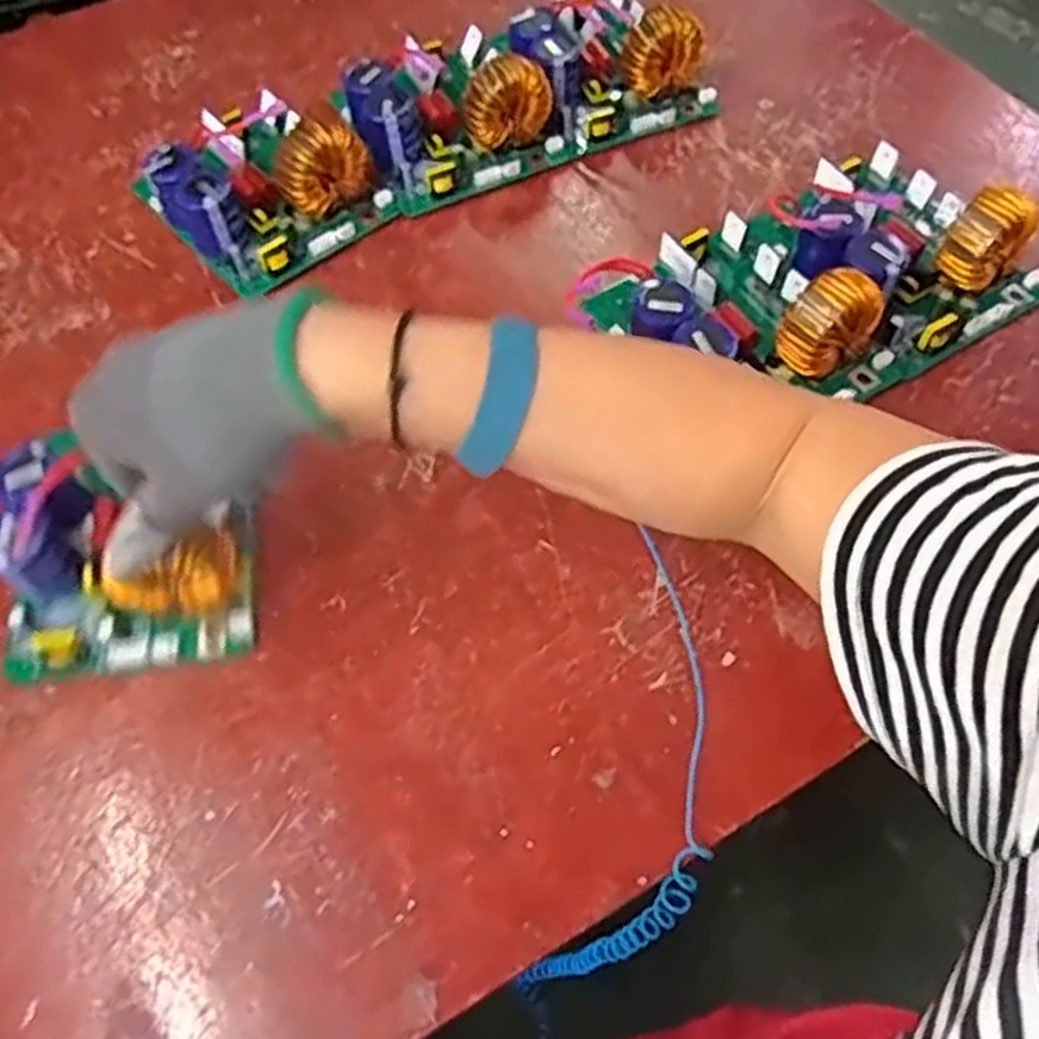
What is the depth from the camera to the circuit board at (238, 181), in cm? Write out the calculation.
Opposite edges: (203, 109), (344, 250)
True size across the line of sight: about 12.7 cm
Apparent size = sqrt((344 - 203)^2 + (250 - 109)^2) = 199 px
Focal length: about 930 px
Distance from the camera = focal length * true size / apparent size = 930 * 12.7 / 199 = 59.4 cm
